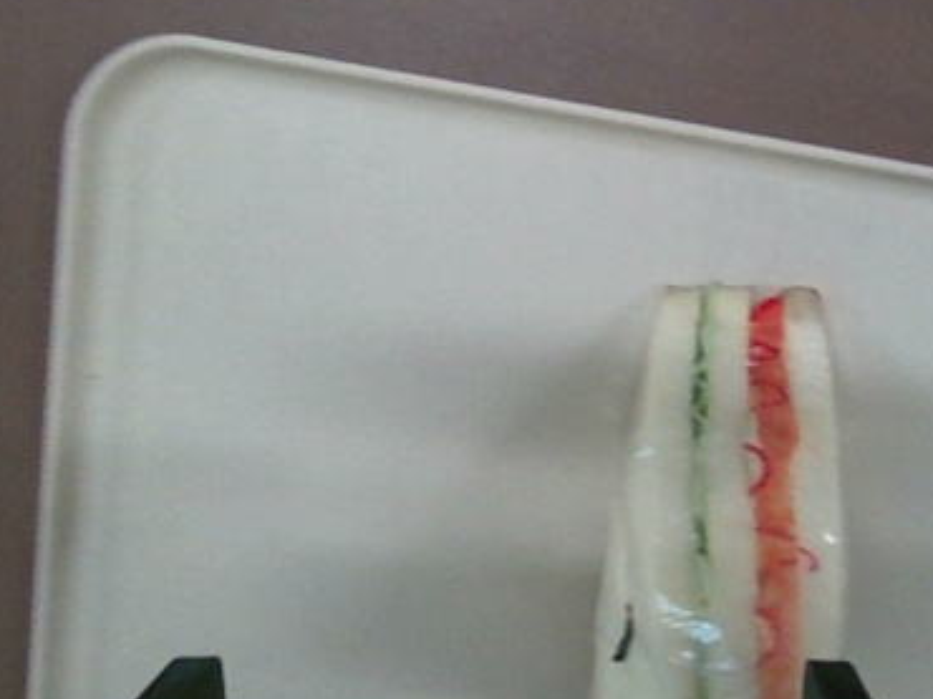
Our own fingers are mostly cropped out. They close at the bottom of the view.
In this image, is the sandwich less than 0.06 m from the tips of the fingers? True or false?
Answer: false
